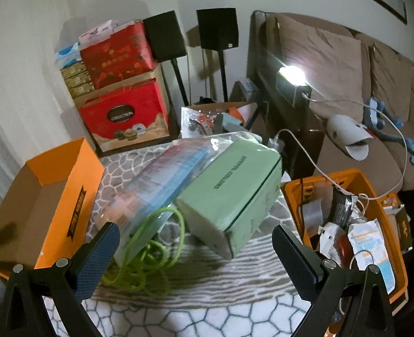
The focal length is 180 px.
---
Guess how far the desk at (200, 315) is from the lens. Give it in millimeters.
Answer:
approximately 162 mm
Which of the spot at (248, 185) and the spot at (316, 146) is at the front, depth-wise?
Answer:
the spot at (248, 185)
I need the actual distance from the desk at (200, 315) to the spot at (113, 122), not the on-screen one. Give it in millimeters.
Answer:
approximately 693 mm
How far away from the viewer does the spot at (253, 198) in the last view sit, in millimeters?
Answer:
approximately 182 mm
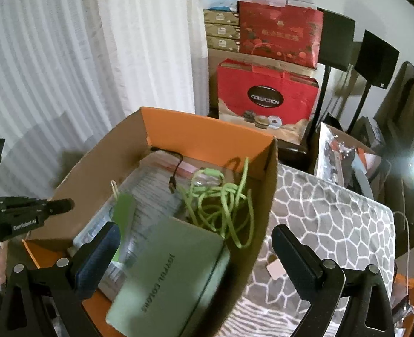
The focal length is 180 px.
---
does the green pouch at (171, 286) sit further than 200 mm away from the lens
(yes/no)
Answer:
no
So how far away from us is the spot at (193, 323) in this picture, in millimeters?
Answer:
approximately 110 mm
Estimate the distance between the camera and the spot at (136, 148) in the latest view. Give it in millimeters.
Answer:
approximately 321 mm
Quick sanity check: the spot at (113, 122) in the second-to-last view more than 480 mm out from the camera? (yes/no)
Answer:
yes
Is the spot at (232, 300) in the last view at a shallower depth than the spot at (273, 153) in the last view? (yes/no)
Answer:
yes
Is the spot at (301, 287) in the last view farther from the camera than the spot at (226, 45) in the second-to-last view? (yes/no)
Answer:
no
